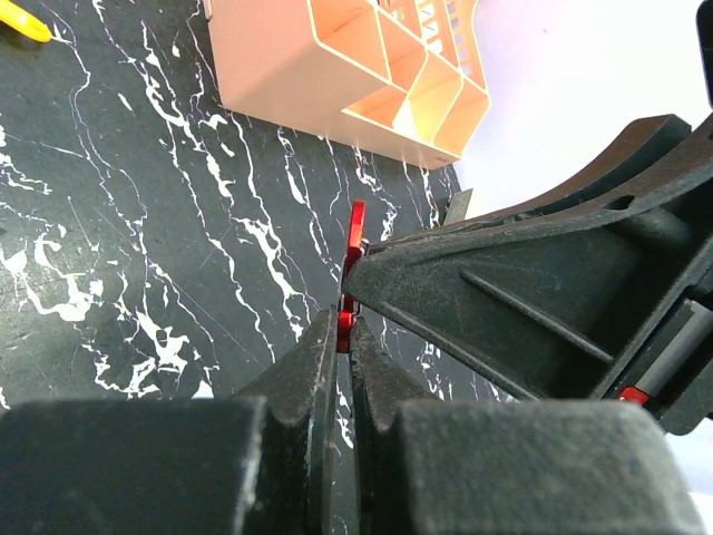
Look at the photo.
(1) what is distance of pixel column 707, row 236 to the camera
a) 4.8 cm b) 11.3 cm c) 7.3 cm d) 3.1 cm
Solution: b
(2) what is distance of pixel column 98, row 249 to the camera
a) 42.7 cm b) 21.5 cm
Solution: b
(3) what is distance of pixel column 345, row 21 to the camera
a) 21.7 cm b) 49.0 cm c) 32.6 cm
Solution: c
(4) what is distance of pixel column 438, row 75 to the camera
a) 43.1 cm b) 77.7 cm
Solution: a
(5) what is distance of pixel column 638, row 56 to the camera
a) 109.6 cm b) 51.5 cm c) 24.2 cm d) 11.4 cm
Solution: b
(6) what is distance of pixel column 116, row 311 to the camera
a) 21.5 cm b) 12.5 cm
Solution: a
